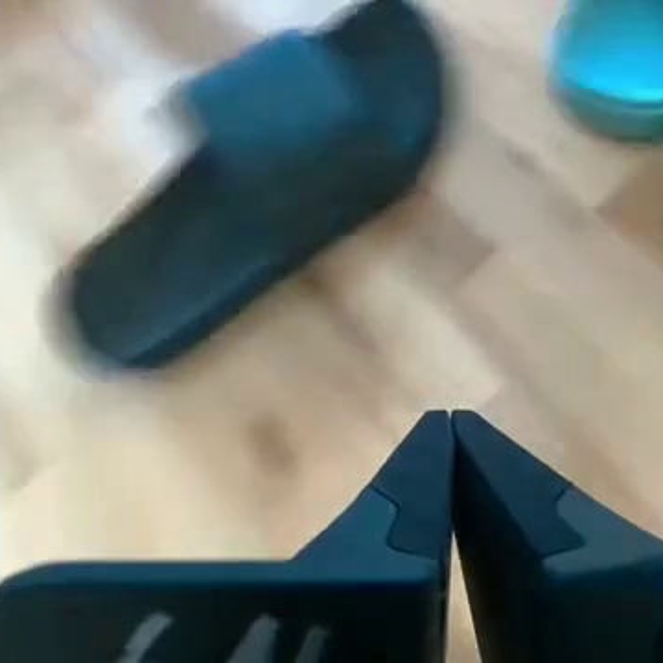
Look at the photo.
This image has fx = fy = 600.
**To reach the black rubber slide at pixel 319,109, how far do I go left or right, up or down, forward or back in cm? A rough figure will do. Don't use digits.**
Five centimetres left, then six centimetres up, then twenty centimetres forward

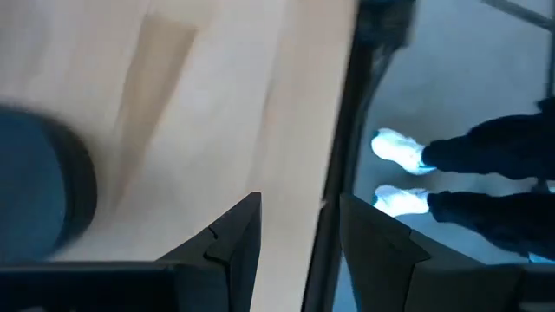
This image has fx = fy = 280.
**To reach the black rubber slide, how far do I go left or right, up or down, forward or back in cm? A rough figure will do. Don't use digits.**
Twelve centimetres left, then one centimetre up, then two centimetres forward

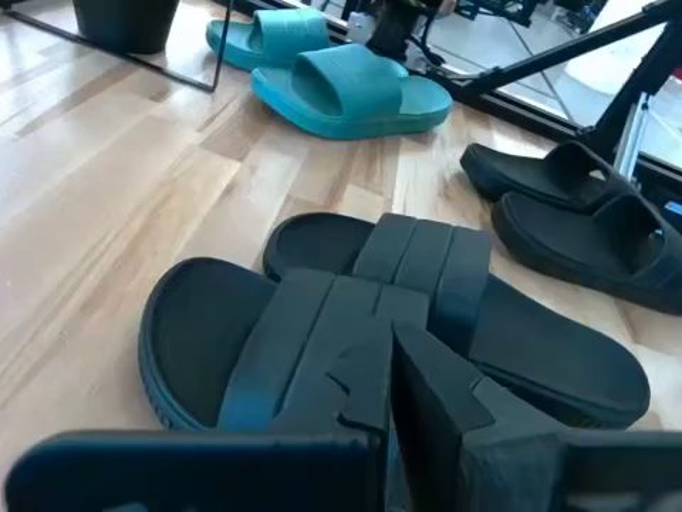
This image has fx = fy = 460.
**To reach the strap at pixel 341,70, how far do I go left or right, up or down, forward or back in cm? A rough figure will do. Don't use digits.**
Three centimetres left, then eight centimetres up, then forty-one centimetres forward

